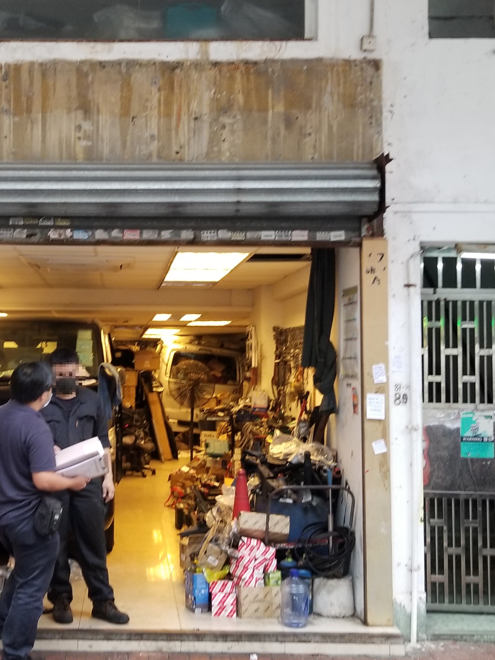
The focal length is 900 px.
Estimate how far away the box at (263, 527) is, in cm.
576.8
